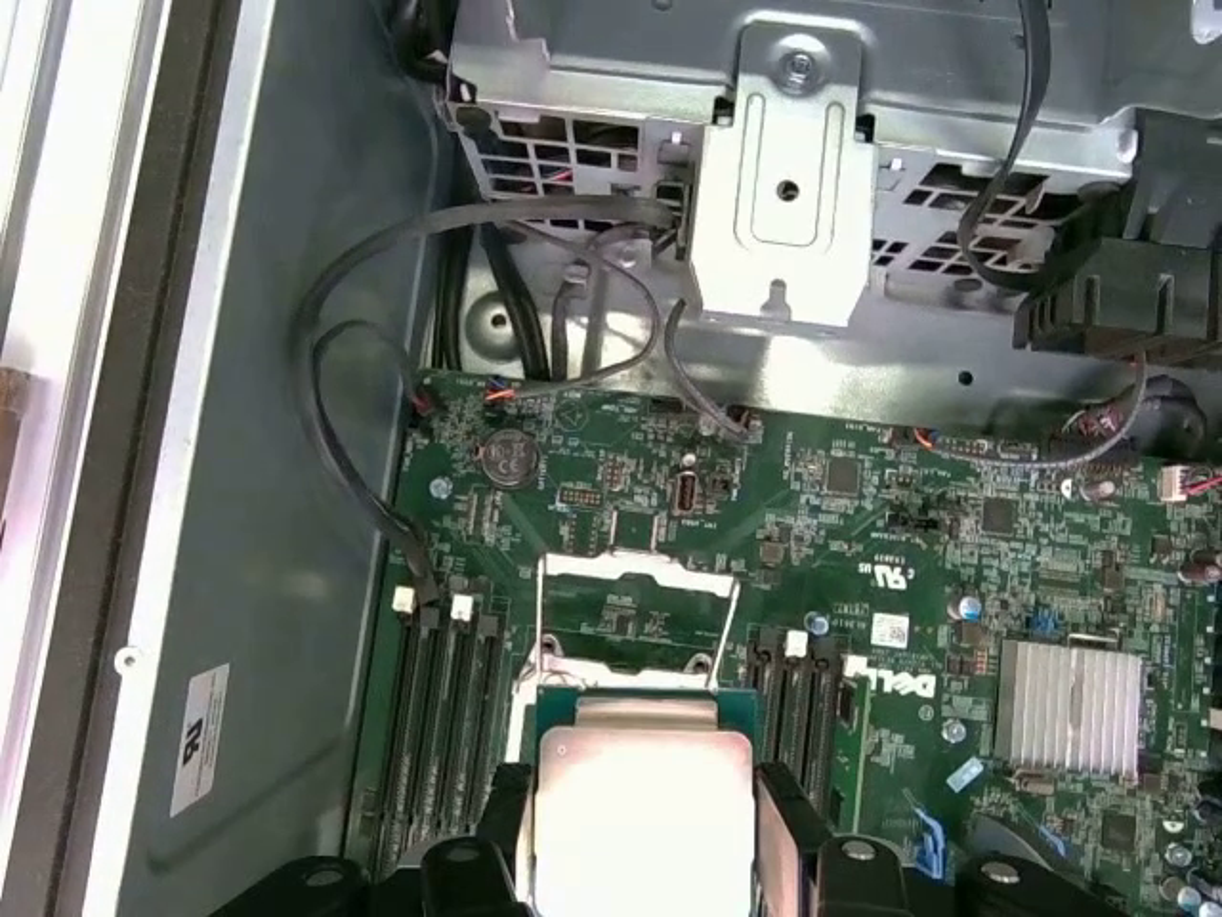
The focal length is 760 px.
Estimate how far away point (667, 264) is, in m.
0.30
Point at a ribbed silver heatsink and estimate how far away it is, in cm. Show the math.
Pixel: (1072, 698)
Opposite edges: (1064, 769), (1074, 649)
Apparent size = √((1074 - 1064)² + (769 - 649)²) = 120 px
Actual size ≈ 4.1 cm
Depth = focal length · actual size / apparent size = 760 · 4.1 / 120 = 26.0 cm
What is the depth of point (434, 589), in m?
0.26
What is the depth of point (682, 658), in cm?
27.2
